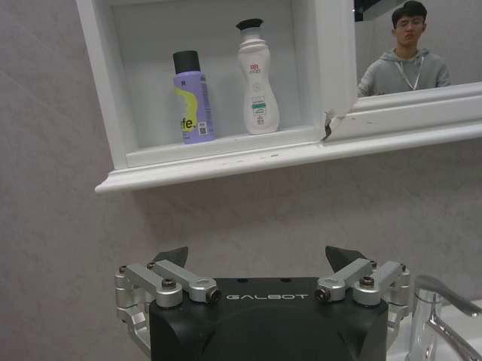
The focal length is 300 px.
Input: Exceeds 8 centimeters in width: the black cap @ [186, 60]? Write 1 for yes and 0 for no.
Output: 0
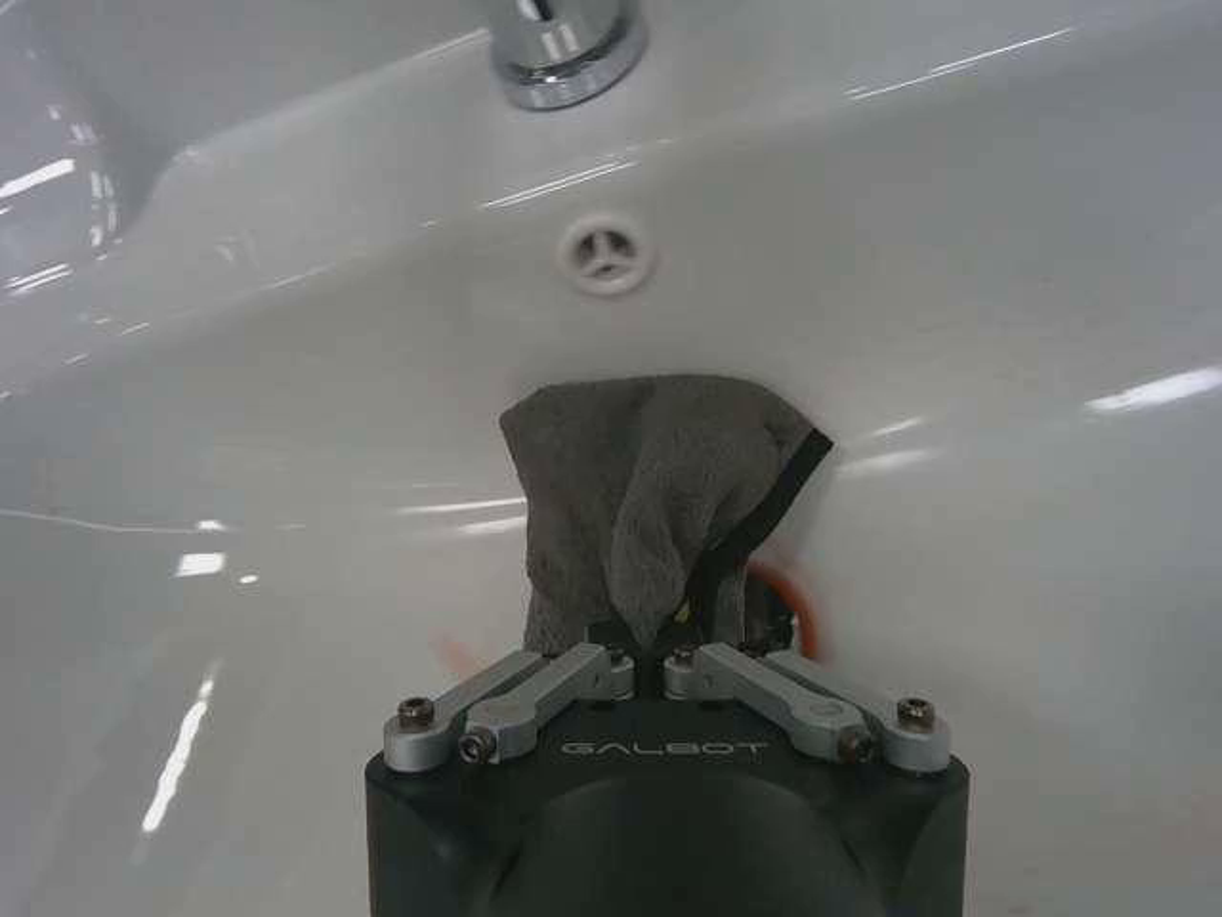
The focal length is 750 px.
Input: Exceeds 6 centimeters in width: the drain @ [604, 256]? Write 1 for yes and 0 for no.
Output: 0
